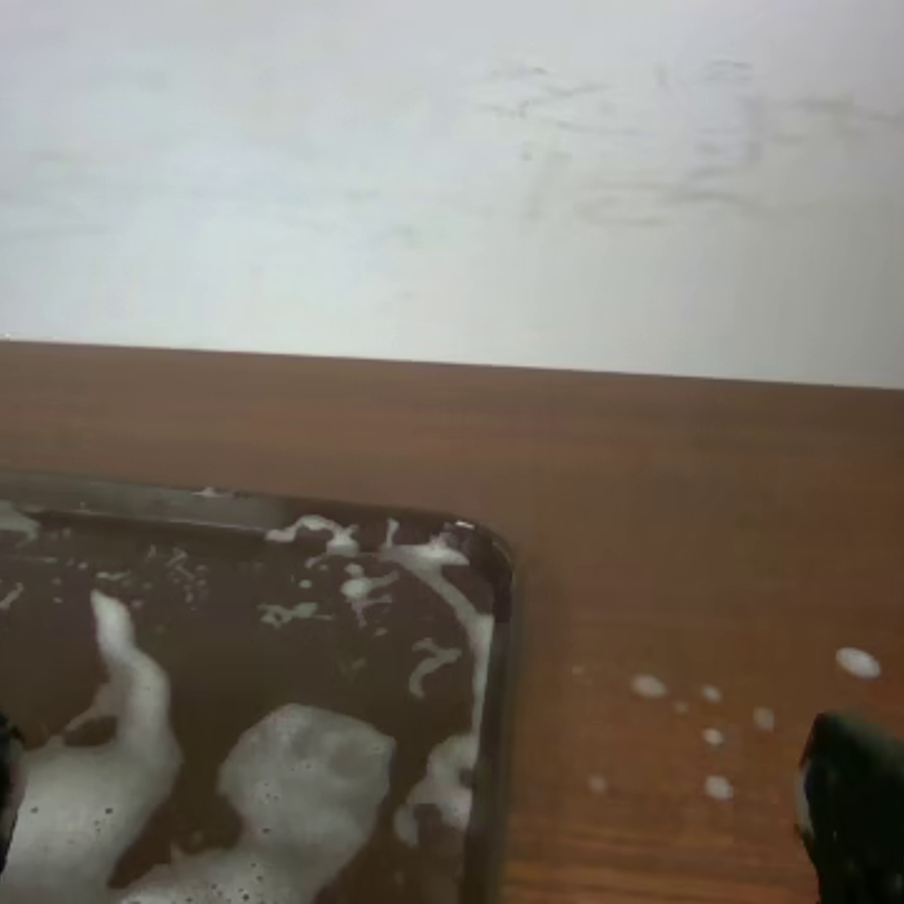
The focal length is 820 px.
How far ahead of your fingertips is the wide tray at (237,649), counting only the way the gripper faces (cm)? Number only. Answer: 21.0
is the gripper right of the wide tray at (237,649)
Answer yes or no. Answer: yes
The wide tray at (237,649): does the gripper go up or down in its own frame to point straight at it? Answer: down
